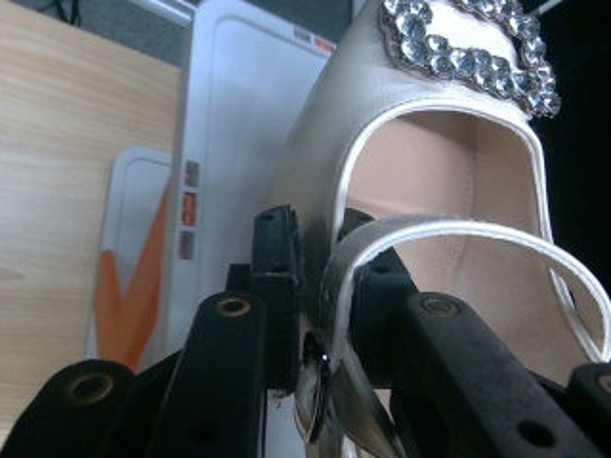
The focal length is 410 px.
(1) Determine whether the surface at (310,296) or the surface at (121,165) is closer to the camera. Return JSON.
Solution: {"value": "surface at (310,296)"}
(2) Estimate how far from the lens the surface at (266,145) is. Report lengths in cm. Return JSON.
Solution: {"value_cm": 16.9}
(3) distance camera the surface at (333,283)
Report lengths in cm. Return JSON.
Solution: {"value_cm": 8.7}
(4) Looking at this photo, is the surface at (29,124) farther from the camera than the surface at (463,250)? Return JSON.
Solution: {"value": true}
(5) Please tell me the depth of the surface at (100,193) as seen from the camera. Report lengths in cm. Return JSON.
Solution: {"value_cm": 28.9}
